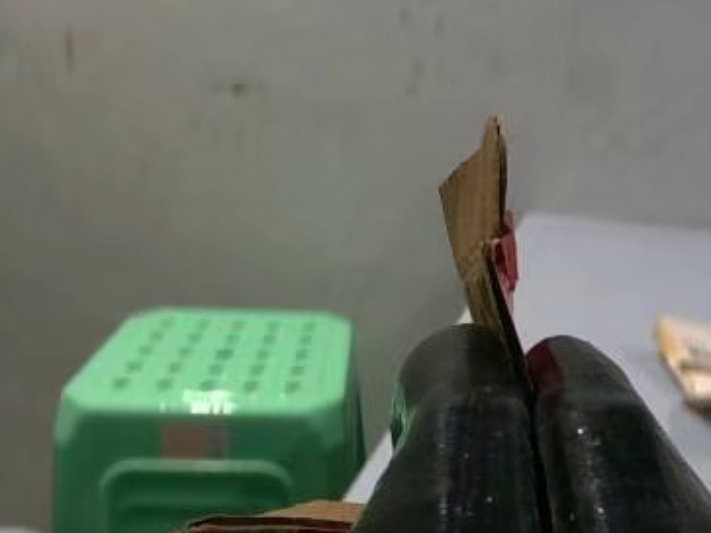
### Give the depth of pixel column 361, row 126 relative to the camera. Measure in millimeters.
~924 millimeters

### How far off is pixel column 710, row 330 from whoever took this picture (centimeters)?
~44.8 centimeters

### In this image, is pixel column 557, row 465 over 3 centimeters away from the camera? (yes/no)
yes

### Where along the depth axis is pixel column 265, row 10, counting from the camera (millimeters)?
~923 millimeters

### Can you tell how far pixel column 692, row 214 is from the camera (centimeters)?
~85.2 centimeters

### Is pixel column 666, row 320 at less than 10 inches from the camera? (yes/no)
no

